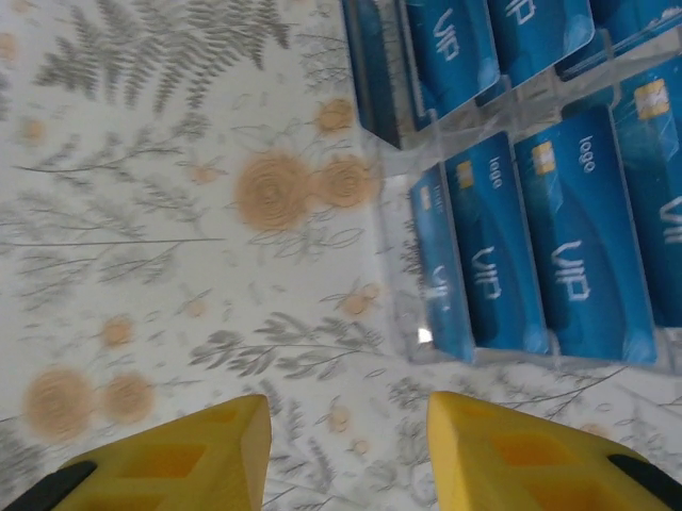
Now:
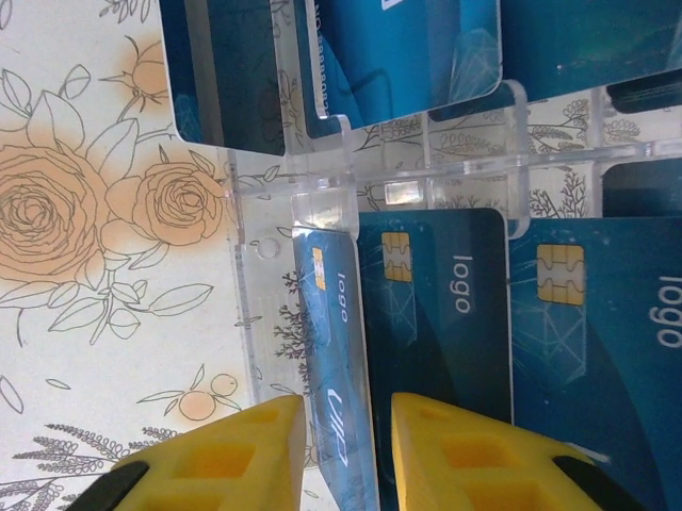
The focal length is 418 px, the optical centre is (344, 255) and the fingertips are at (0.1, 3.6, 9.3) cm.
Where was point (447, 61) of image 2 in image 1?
[477, 75]
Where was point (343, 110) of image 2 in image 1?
[433, 107]
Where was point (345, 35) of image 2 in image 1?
[431, 77]
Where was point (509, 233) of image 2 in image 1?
[516, 142]
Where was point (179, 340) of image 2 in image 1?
[344, 262]
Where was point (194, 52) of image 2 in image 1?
[363, 91]
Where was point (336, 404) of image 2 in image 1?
[442, 276]
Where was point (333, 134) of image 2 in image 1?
[428, 125]
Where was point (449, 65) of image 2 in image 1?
[478, 76]
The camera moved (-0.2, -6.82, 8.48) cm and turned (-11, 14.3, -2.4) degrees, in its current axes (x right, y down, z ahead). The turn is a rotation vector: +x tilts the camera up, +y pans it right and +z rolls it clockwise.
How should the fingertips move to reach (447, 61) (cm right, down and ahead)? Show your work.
Same point in image 1: (477, 75)
Lens distortion: small
Without the rotation = (477, 75) rotated by (11, -14.3, 2.4) degrees = (386, -13)
Shift in y = -13 - 61 = -74 px
Pixels from centre = -13 - 255 = -268 px
Depth = (focal length * move down - pixels from centre * move ahead) / shift = (418 * (-6.82) - (-268) * 8.48) / (-74) = (-2850.76 - (-2272.64)) / (-74) = -578.12 / (-74) = 7.8 cm
Right of the camera = (x - centre x) * depth / focal length = (447 - 344) * 7.8 / 418 = 1.9 cm
Down from the camera = (y - centre y) * depth / focal length = (61 - 255) * 7.8 / 418 = -3.6 cm
Offset = (right, down, depth) - fingertips = (1.9, -3.6, 7.8) - (0.1, 3.6, 9.3) = (1.8, -7.2, -1.5) cm
Between the fingers? no
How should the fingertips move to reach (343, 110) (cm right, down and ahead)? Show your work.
Same point in image 1: (433, 107)
Lens distortion: small
Without the rotation = (433, 107) rotated by (11, -14.3, 2.4) degrees = (339, 16)
Shift in y = 16 - 110 = -94 px
Pixels from centre = 16 - 255 = -239 px
Depth = (focal length * move down - pixels from centre * move ahead) / shift = (418 * (-6.82) - (-239) * 8.48) / (-94) = (-2850.76 - (-2026.72)) / (-94) = -824.04 / (-94) = 8.8 cm
Right of the camera = (x - centre x) * depth / focal length = (343 - 344) * 8.8 / 418 = 0.0 cm
Down from the camera = (y - centre y) * depth / focal length = (110 - 255) * 8.8 / 418 = -3.1 cm
Offset = (right, down, depth) - fingertips = (0.0, -3.1, 8.8) - (0.1, 3.6, 9.3) = (-0.1, -6.7, -0.5) cm
Between the fingers? no
